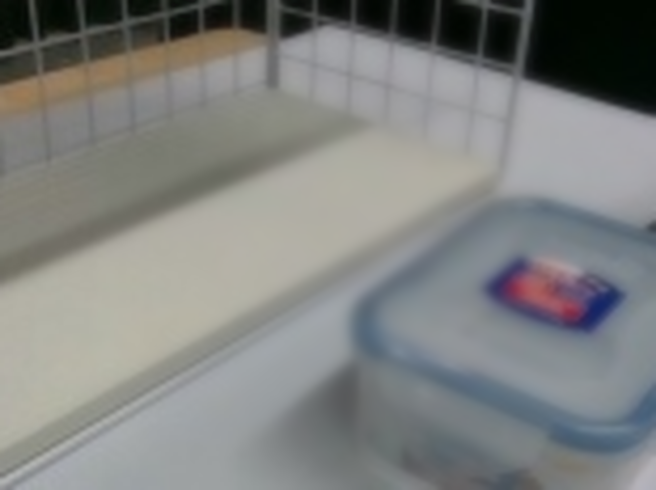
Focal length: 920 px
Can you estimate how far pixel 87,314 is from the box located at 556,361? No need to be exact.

about 0.17 m

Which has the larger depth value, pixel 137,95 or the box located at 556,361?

pixel 137,95

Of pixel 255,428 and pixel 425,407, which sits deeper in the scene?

pixel 255,428

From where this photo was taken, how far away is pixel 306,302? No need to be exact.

about 0.36 m

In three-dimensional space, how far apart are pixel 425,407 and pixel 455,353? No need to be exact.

about 0.02 m

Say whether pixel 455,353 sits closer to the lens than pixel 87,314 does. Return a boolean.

true

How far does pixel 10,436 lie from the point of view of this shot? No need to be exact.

about 0.27 m

